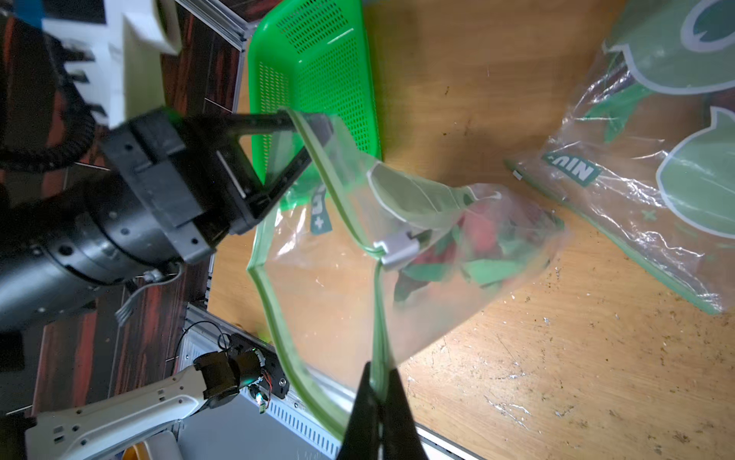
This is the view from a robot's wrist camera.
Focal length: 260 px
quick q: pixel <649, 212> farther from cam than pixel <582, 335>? Nope
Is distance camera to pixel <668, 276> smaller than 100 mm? Nope
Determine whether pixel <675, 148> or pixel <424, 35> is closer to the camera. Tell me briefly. Pixel <675, 148>, I think.
